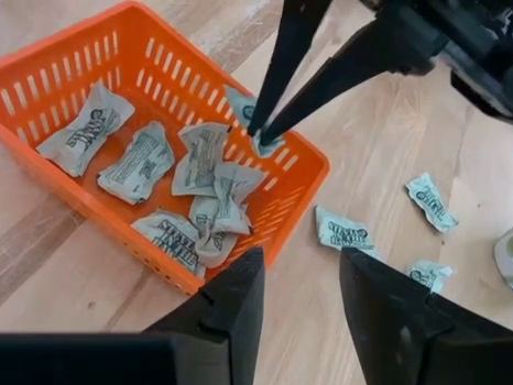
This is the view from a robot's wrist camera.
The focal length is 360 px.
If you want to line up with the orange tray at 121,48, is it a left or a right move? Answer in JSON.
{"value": "left"}
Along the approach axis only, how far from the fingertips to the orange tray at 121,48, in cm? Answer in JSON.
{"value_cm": 13.8}
